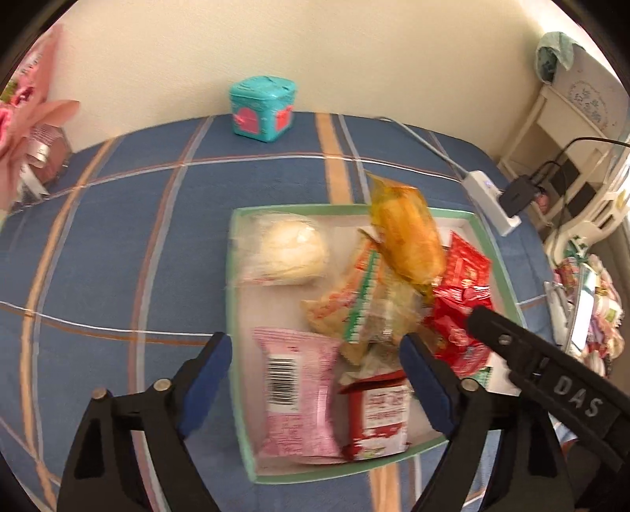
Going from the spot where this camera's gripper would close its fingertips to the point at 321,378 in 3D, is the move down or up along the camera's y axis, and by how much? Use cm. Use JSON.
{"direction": "down", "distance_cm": 3.5}

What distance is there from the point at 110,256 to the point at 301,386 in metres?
0.252

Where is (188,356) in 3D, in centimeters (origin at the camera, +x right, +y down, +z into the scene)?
(-10.6, 7.3, 17.7)

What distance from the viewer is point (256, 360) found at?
182 millimetres

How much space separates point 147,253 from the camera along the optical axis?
21.3 cm

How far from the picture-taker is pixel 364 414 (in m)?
0.138

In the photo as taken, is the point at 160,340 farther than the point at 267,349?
Yes

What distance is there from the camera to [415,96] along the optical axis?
34.8cm

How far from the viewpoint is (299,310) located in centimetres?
20.5

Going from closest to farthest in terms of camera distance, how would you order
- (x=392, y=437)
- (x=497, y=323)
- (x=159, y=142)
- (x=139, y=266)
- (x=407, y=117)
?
(x=497, y=323) < (x=392, y=437) < (x=139, y=266) < (x=159, y=142) < (x=407, y=117)

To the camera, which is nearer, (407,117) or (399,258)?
(399,258)

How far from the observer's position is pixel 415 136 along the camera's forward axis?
37.3 cm

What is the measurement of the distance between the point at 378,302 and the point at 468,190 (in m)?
0.317

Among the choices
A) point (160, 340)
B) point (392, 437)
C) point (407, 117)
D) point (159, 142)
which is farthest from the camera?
point (407, 117)

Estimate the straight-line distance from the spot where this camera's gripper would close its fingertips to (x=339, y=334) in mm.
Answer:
56

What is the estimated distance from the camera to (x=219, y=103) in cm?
33.3

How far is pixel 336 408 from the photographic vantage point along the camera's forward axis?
15.8 cm

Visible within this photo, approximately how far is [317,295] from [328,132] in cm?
27.5

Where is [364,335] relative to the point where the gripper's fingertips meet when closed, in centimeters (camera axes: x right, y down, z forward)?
(3.2, 0.6, 1.6)

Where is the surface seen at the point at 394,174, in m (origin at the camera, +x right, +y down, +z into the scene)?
(0.113, -0.136, 0.309)

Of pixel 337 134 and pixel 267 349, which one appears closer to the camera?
pixel 267 349

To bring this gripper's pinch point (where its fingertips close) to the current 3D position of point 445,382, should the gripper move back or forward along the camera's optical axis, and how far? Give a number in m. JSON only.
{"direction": "back", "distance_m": 0.062}

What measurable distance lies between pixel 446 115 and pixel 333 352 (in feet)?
1.708

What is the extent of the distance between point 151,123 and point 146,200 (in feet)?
0.777

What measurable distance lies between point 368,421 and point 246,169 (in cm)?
29.5

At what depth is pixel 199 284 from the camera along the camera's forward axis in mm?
207

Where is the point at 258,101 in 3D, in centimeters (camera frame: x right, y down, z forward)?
(-7.1, -22.0, 25.1)
